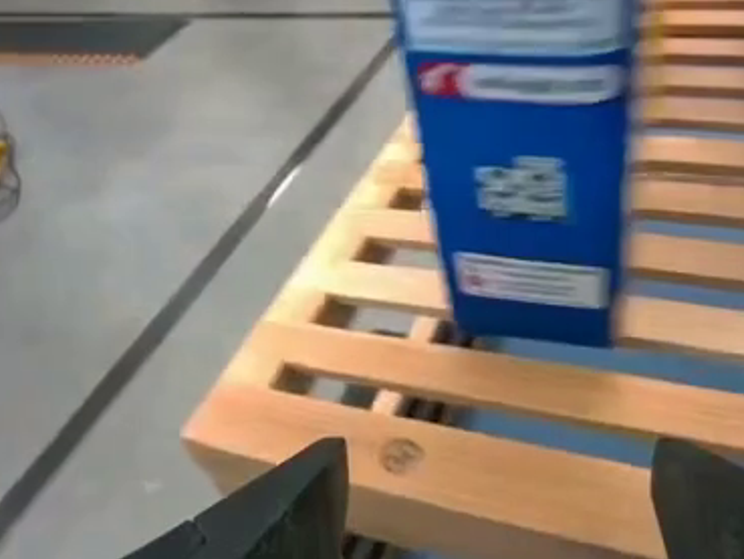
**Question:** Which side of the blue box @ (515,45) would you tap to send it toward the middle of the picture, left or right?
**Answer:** right

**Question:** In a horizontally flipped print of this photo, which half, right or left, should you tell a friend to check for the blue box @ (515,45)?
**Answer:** left

